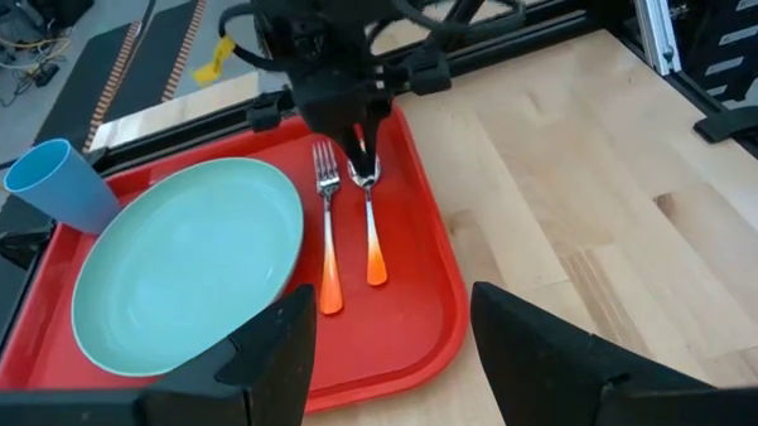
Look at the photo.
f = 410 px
Operator: Can you tell how far the small orange-handled spoon near (370, 228) is from the camera (centimetres)? Roughly is fine.
Robot: 39 centimeters
Operator: How far do the fingertips need to slide left or right to match up with the small orange-handled fork near (326, 228) (centimetres)? Roughly is fine.
Robot: left 4 centimeters
